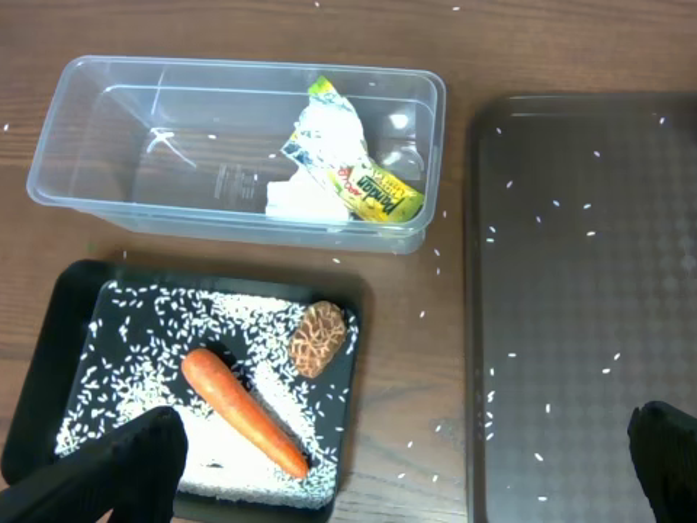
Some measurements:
How far are the fingers' ends from the black tray at (29, 455)?
(a) 115.7 cm (b) 44.5 cm (c) 186.5 cm (d) 71.8 cm
b
